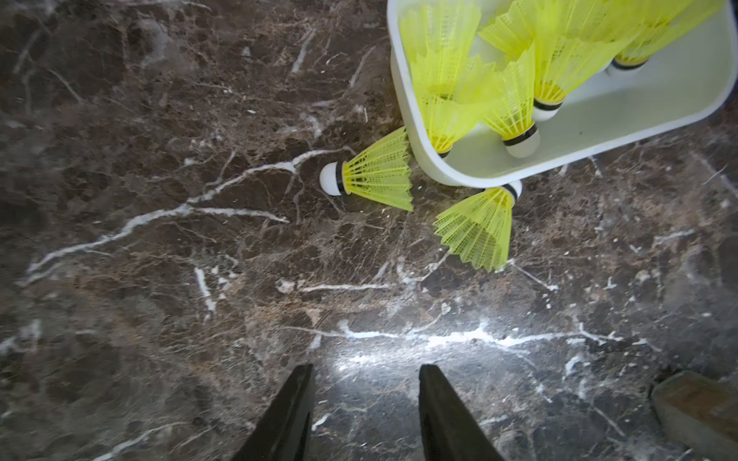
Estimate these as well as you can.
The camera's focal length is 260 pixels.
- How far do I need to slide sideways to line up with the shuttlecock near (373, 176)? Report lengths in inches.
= 0.2 to the right
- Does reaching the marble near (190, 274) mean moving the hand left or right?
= left
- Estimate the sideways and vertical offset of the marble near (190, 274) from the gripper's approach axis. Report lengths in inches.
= 6.2 to the left / 2.0 down
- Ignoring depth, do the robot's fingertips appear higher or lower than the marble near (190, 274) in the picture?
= lower
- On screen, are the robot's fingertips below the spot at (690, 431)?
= no
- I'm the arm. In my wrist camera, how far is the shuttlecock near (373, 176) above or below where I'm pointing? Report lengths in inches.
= 1.3 up
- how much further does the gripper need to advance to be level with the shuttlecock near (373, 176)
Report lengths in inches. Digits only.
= 5.1
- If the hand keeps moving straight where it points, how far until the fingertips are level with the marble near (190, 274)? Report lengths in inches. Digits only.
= 5.0
